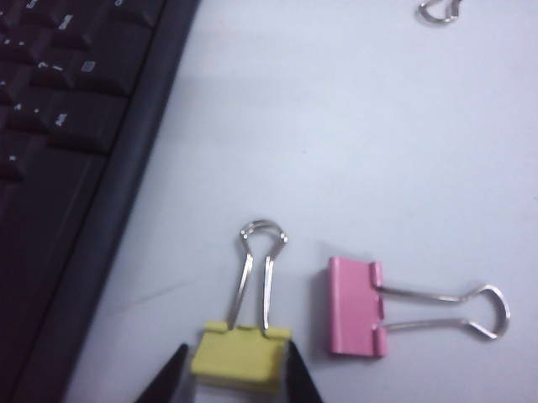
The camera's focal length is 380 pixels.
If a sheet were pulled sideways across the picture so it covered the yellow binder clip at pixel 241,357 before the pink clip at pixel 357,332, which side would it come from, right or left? Left
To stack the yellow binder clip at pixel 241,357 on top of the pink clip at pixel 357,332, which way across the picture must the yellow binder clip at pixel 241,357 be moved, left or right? Right
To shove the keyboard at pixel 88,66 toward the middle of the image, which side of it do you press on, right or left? Left
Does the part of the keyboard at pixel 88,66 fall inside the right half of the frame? No
